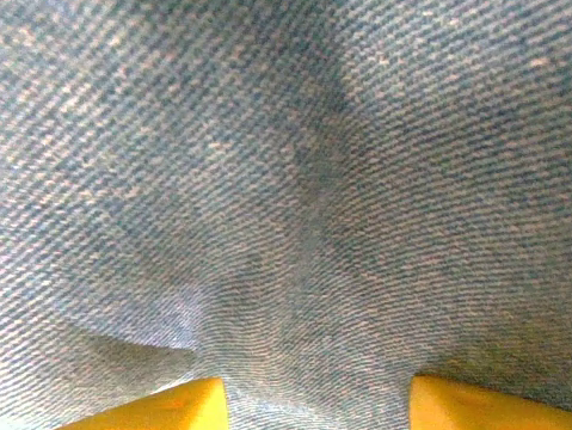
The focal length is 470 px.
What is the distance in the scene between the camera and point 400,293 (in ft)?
0.256

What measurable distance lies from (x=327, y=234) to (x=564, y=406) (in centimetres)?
5.2

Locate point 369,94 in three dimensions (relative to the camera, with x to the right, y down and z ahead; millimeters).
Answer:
(12, -17, 64)

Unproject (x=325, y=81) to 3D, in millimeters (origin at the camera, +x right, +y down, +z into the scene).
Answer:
(6, -19, 66)

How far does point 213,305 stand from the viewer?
93mm

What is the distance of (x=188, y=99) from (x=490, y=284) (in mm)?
54

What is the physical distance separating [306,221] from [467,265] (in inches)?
1.08

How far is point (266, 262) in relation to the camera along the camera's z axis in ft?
0.282

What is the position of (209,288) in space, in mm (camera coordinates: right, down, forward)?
(-15, 14, 91)

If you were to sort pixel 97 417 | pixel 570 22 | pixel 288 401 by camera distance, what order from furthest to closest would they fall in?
pixel 288 401 → pixel 97 417 → pixel 570 22

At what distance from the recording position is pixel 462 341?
78 millimetres

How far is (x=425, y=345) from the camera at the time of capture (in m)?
0.082

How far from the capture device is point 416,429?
0.090 m

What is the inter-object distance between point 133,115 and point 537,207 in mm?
61

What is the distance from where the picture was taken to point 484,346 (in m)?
0.077

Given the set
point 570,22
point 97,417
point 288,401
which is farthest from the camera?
point 288,401

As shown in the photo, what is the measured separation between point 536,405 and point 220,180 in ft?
0.209

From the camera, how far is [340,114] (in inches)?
2.69

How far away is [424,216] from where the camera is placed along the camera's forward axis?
6.9cm

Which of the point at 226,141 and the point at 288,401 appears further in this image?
the point at 288,401

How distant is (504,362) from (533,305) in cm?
1.4

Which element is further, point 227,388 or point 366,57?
point 227,388
